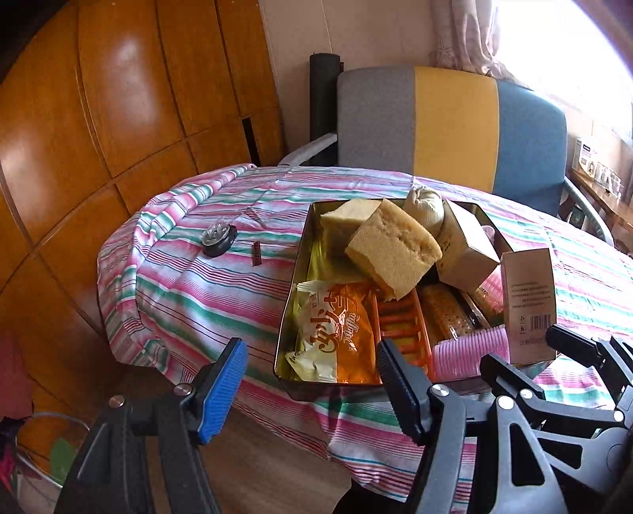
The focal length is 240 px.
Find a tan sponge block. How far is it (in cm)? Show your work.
Pixel: (392, 253)
Endpoints: (360, 224), (421, 278)
Span in pixels = √((421 − 360)² + (278 − 224)²) = 81 px
Physical span ≈ 6.5 cm
Depth = focal length × physical span / span in pixels = 240 × 6.5 / 81 = 19.3 cm
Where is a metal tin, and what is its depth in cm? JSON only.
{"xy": [291, 316], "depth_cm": 21.7}
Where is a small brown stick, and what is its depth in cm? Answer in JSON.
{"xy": [256, 253], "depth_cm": 37.0}
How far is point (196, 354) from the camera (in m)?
0.27
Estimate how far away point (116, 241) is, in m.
0.54
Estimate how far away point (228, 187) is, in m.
0.63
